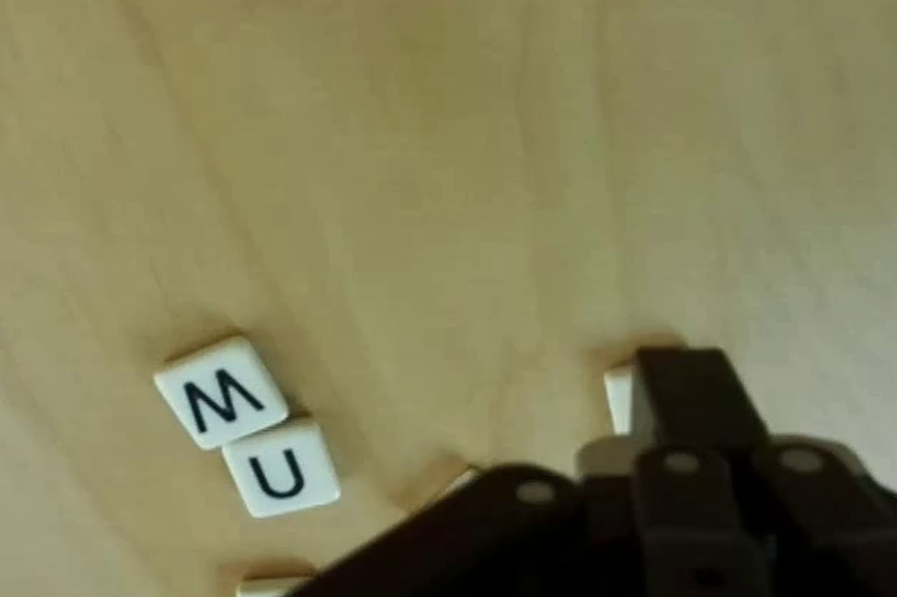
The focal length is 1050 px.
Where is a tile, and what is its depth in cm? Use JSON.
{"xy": [214, 384], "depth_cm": 19.4}
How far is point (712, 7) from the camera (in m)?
0.17
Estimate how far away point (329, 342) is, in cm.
19.5
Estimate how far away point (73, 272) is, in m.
0.19
